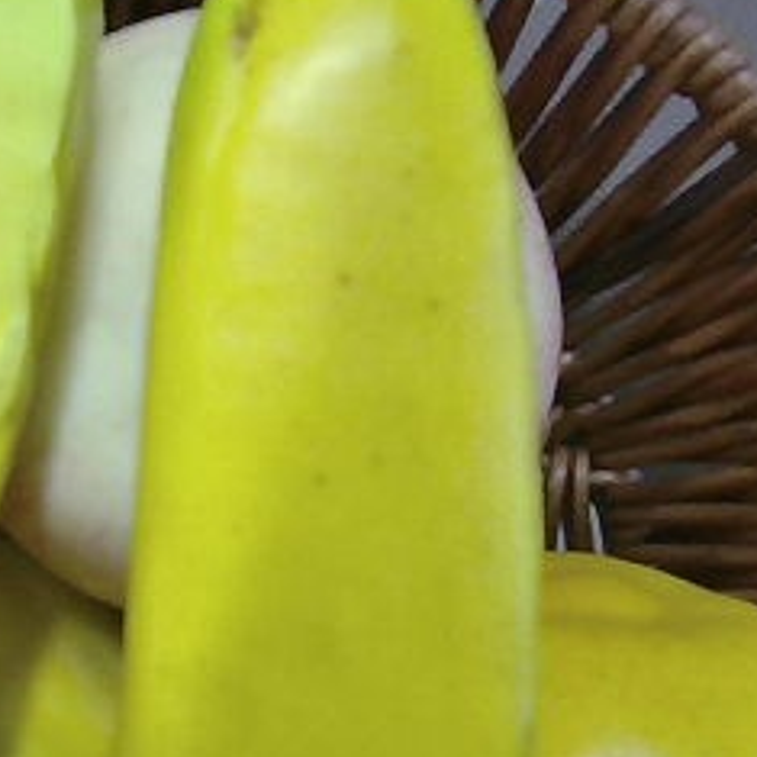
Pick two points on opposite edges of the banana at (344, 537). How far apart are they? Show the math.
Actual size ≈ 3.5 cm
Opposite edges: (139, 526), (538, 549)
Apparent size = √((538 - 139)² + (549 - 526)²) = 400 px
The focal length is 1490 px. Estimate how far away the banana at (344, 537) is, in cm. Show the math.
Distance from the camera = focal length · actual size / apparent size = 1490 · 3.5 / 400 = 13.0 cm
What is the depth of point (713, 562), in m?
0.214
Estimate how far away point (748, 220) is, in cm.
19.5
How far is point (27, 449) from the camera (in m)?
0.169
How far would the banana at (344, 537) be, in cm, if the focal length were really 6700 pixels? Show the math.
Distance from the camera = focal length · actual size / apparent size = 6700 · 3.5 / 400 = 58.6 cm
